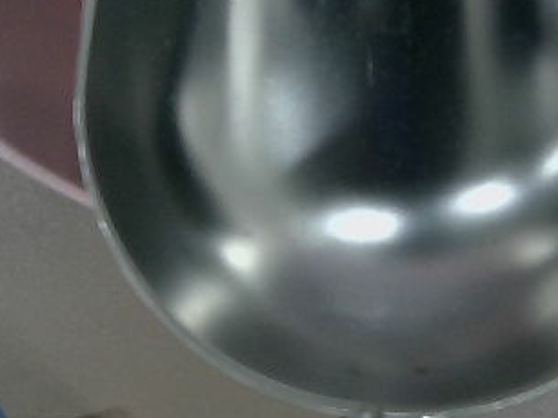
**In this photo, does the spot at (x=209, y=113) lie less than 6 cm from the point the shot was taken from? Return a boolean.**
false

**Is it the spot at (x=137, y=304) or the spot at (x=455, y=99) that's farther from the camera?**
The spot at (x=137, y=304), I'd say.

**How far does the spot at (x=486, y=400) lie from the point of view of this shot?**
I'd say 12.1 cm.

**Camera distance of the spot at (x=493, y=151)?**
It's about 13.2 cm away.

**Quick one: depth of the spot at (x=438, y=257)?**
12.9 cm or so.

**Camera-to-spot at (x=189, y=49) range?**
About 13.7 cm from the camera.

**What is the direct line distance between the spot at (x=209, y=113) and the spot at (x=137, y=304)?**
Best guess: 16.5 cm.

